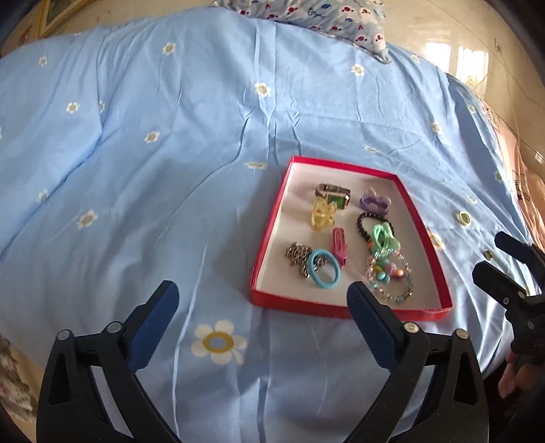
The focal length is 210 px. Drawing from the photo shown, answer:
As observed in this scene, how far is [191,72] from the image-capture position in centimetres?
45.5

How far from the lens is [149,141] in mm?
475

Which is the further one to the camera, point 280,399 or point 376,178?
point 376,178

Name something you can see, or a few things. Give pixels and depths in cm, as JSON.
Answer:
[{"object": "jewelry tray", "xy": [272, 218], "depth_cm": 24.6}, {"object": "flowered blue sheet", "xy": [153, 163], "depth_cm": 39.3}]

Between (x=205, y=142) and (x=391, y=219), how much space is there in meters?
0.441

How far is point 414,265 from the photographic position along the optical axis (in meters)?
0.210

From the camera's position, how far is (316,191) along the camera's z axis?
312mm

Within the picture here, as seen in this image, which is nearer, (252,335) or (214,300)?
(252,335)

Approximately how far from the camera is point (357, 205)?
0.305 metres

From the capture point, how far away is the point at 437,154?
46.9 centimetres

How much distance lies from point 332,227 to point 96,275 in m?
0.317

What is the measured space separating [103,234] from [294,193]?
307mm

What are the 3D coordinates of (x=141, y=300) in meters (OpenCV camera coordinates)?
(-0.124, 0.078, 0.179)

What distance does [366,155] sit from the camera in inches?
17.00

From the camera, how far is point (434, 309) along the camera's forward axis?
138 millimetres

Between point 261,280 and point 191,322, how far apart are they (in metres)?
0.081

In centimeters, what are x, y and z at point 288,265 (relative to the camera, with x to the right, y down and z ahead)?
(2.7, 4.5, 22.2)
